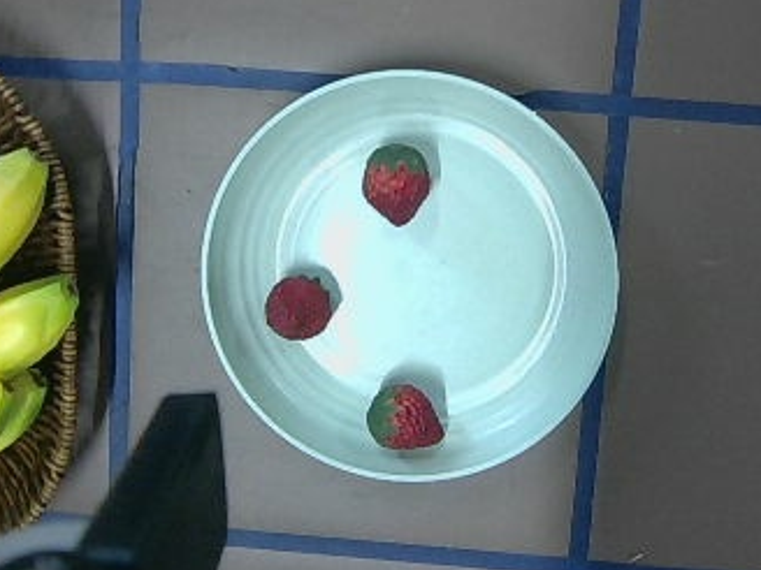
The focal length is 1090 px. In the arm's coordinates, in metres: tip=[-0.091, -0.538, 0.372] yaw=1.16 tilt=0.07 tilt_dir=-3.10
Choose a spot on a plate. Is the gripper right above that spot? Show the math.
Plate: pixel (479, 302)
Going straight down, the gripper lands at: (534, 126)
Offset right in the picture ≈ -0.027 m
Offset up in the picture ≈ -0.088 m
Picture right, in the arm's axes = (cos(yaw), sin(yaw)) = (cos(1.16), sin(1.16)) = (0.399, 0.917)
Picture up, in the arm's axes = (-sin(yaw), cos(yaw)) = (-0.917, 0.399)
Move = offset right · picture right + offset up · picture up = -0.027 · (0.399, 0.917) + (-0.088) · (-0.917, 0.399) = (0.070, -0.060) m
New position = tip + move = (-0.091, -0.538) + (0.070, -0.060) = (-0.021, -0.598) m
Length of the move = √(0.070² + (-0.060)²) = 0.092 m
Lined up (within 0.02 m)? 0.092 ≥ 0.02, so no
